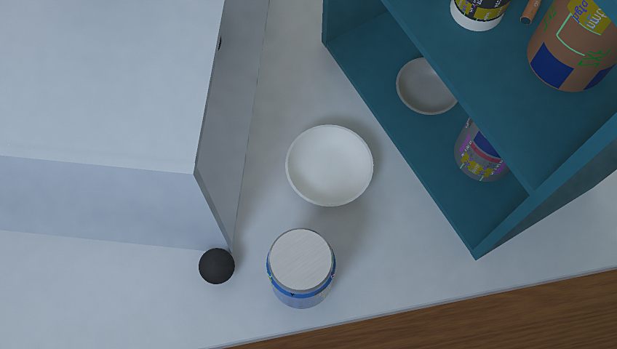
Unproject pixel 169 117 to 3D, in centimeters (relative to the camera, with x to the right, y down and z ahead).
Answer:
(-10.9, -4.5, 48.2)

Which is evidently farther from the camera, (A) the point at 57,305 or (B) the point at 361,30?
(B) the point at 361,30

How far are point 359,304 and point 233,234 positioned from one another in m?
0.163

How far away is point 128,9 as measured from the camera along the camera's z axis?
0.518m

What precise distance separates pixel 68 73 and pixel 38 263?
29.6cm

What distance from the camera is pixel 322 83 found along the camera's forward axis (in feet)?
2.566

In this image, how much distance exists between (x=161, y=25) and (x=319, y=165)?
0.941 ft

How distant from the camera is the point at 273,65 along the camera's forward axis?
0.792 m

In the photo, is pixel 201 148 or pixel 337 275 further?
pixel 201 148

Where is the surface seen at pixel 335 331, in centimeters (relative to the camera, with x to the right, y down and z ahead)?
(5.7, 32.9, 127.9)

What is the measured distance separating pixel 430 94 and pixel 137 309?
42.9 centimetres

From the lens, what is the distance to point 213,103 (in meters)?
0.761

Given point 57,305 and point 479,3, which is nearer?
point 479,3

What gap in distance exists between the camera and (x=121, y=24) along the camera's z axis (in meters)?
0.512

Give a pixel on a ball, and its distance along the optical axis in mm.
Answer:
(216,266), 658 mm

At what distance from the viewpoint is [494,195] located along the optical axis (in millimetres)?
717

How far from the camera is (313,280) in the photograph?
596 mm

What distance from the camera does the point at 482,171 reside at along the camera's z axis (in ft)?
2.275
